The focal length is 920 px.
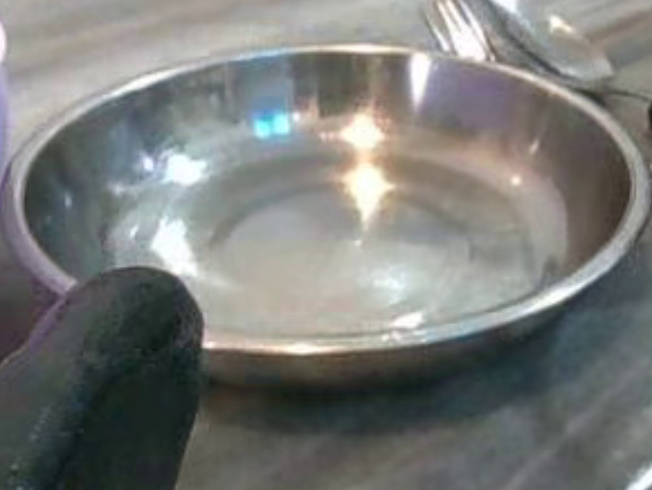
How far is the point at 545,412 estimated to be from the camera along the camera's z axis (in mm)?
200

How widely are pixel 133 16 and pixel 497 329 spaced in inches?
11.77

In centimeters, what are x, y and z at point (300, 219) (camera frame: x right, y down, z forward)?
(-0.7, -0.7, 26.5)

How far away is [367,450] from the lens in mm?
192

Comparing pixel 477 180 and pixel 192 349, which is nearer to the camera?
pixel 192 349

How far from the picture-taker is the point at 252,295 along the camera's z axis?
237 millimetres

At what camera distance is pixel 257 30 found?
0.409 meters

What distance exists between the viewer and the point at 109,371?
78mm

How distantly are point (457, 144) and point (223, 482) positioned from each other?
0.137m

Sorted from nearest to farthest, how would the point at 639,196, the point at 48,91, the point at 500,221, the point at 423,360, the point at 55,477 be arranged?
the point at 55,477 < the point at 423,360 < the point at 639,196 < the point at 500,221 < the point at 48,91

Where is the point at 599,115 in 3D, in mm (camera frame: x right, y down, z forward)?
(79, -37, 258)

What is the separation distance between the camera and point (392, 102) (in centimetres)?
29.0

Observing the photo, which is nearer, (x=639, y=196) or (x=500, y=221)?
(x=639, y=196)

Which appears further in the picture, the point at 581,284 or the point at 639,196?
the point at 639,196

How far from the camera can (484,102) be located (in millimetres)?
282

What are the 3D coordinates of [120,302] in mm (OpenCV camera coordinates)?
(-19, 6, 90)

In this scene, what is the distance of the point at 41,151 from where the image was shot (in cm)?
23.7

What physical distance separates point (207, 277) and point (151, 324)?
0.153m

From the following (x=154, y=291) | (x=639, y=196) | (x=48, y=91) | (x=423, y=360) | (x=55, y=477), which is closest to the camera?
(x=55, y=477)

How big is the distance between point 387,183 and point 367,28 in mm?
155

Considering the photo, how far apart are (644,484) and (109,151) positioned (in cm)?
16.2

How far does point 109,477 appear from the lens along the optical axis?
0.076 m

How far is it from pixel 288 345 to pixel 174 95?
0.122m
